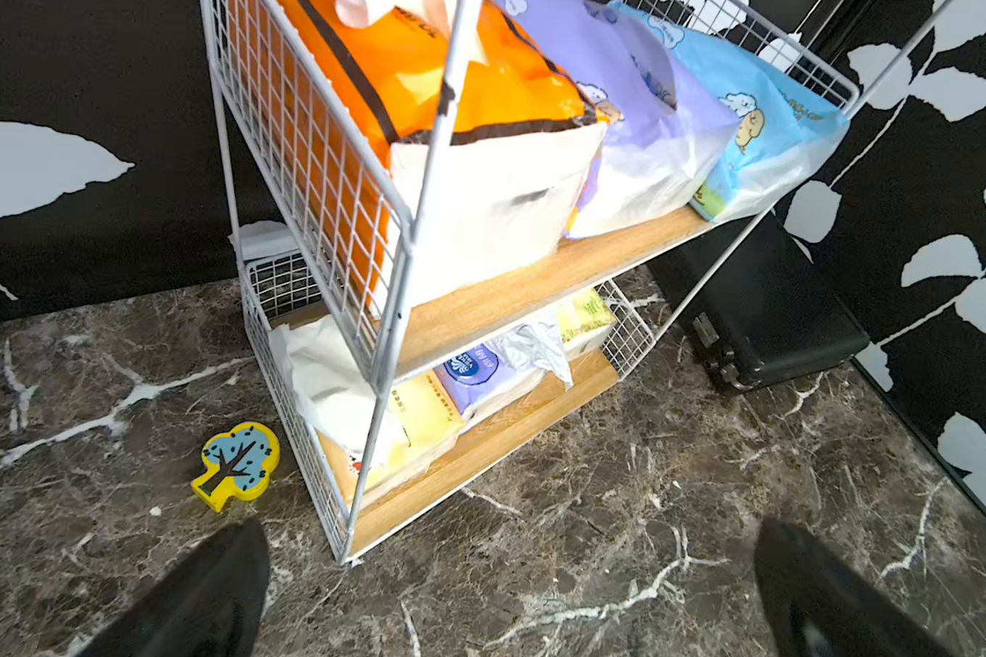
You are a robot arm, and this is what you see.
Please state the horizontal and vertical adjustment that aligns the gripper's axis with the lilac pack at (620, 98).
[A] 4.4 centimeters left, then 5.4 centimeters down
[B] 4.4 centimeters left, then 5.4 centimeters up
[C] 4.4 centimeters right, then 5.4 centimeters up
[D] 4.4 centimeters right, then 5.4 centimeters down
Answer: C
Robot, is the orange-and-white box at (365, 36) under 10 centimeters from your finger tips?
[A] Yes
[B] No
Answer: B
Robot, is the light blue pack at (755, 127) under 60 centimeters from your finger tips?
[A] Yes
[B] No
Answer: A
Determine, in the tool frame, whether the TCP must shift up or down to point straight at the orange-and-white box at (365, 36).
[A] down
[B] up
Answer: B
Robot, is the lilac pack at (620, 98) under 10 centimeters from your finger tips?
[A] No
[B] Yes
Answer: A
